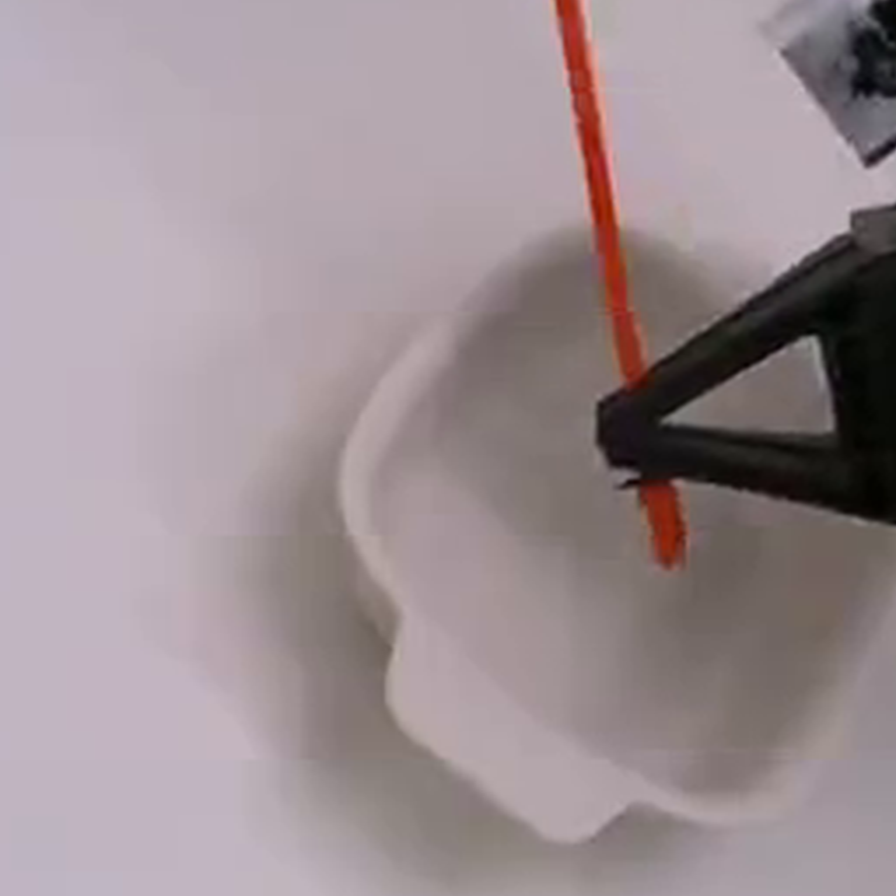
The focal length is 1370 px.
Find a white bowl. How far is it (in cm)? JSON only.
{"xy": [589, 684], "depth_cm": 36.5}
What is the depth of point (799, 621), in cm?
40.8
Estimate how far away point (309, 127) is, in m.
0.45
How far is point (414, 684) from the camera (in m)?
0.29
